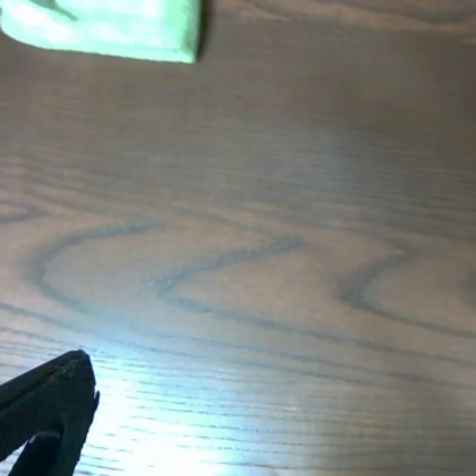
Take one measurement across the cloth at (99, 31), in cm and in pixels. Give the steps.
Real size ≈ 15.6 cm
Endpoints: (3, 31), (197, 31)
Size in pixels = 197 - 3 = 194 px
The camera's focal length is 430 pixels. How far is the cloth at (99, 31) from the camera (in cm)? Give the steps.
Distance = focal length · real size / size in pixels = 430 · 15.6 / 194 = 34.6 cm
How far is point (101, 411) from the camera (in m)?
0.303
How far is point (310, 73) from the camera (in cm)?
34.1
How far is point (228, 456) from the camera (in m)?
0.300
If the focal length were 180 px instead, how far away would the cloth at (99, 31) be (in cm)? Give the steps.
Distance = focal length · real size / size in pixels = 180 · 15.6 / 194 = 14.5 cm
